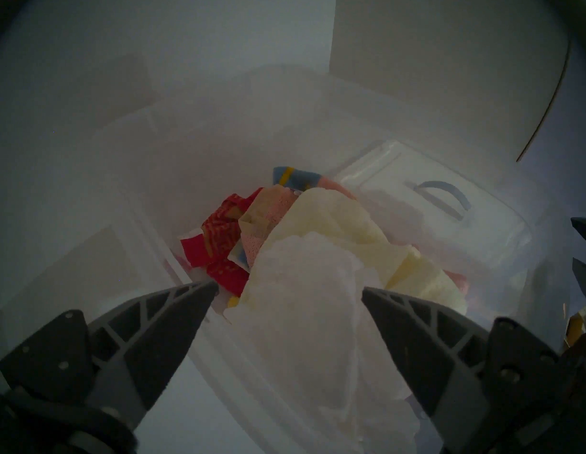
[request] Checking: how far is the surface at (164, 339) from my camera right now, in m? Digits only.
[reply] 0.073
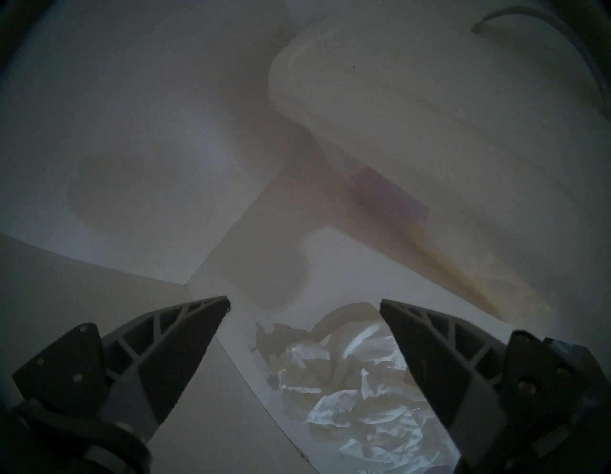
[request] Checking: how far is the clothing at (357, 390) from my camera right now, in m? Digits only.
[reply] 0.262
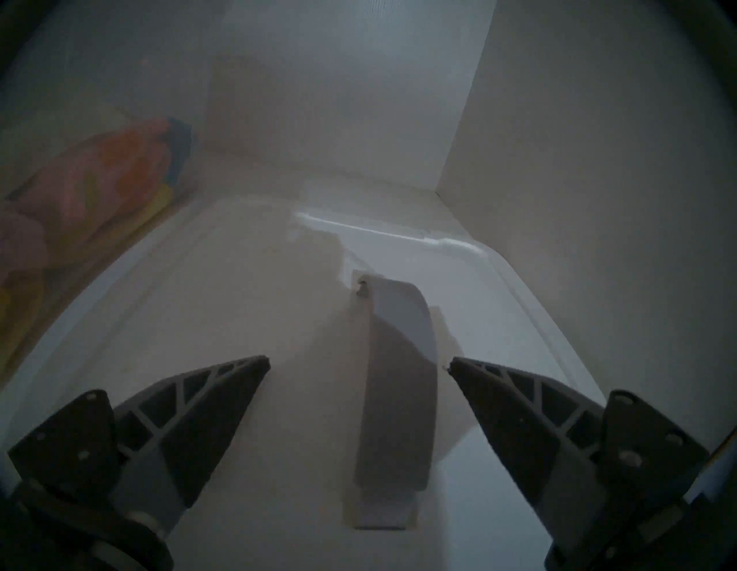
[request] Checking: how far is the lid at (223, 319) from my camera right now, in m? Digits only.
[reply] 0.145
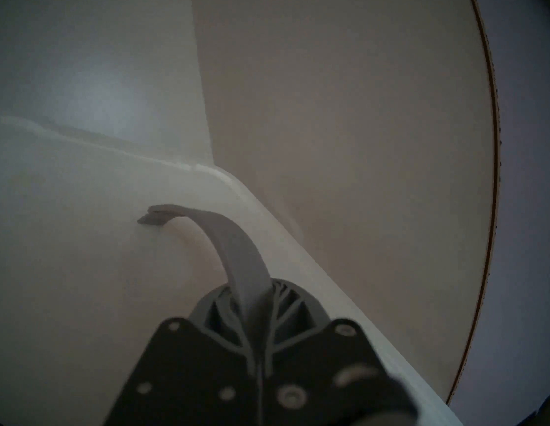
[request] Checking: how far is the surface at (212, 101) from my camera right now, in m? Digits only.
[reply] 0.494
